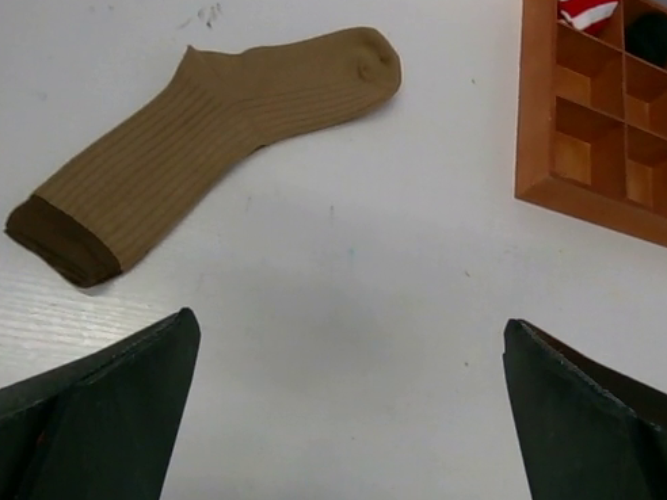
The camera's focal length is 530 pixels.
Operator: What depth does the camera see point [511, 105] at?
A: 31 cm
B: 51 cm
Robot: B
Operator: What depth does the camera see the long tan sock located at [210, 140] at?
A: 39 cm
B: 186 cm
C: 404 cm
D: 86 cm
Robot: A
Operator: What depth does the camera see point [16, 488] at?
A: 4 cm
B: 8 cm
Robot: B
